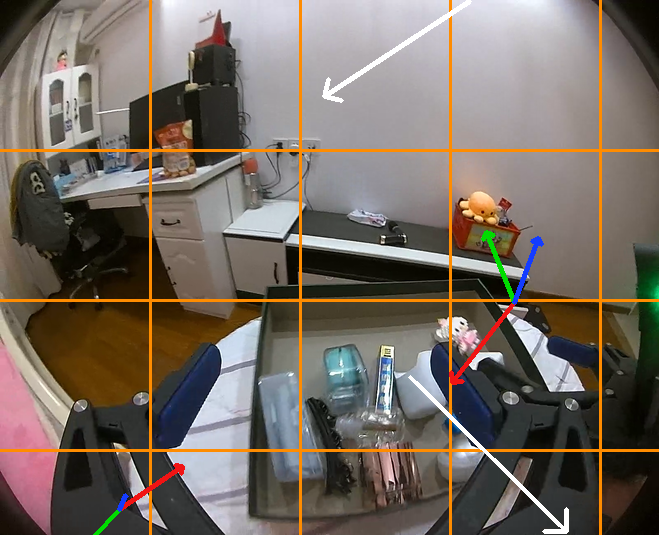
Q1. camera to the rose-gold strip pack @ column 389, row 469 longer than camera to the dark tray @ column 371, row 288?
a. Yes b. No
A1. b.

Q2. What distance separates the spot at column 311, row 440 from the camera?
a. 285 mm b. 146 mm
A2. b.

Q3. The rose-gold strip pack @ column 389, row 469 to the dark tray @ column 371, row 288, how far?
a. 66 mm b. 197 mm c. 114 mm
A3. b.

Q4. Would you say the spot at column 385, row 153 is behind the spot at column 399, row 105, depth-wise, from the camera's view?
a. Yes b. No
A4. a.

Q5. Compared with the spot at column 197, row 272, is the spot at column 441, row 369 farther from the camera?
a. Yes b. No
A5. b.

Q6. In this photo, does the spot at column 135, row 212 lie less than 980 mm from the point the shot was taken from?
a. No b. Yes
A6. a.

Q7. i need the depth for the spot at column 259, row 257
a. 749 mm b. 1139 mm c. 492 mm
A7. b.

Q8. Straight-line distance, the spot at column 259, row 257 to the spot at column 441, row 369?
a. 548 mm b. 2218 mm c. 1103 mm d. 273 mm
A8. c.

